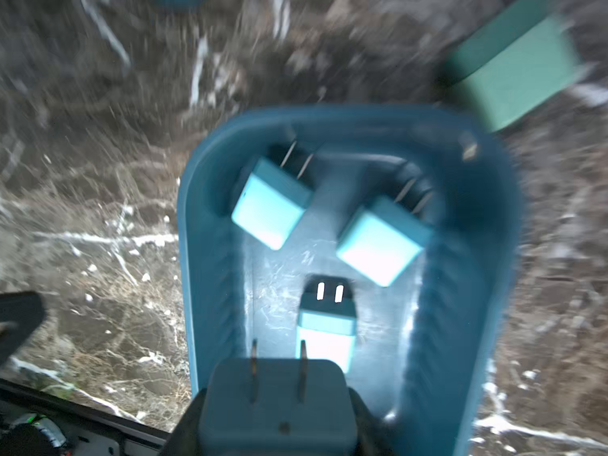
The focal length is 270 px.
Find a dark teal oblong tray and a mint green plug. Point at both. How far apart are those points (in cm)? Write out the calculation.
Dark teal oblong tray: at (476, 291), depth ≈ 13.9 cm
Mint green plug: at (513, 66), depth ≈ 13.4 cm
Offset across the image ≈ 10.6 cm
Depth offset = 13.9 - 13.4 = 0.5 cm
Straight-line distance = √(offset across the image² + depth offset²) = √(10.6² + 0.5²) = 10.6 cm
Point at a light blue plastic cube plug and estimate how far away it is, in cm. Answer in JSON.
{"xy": [274, 400], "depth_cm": 7.3}
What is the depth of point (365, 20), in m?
0.162
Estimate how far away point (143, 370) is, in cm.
27.0
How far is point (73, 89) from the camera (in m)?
0.208
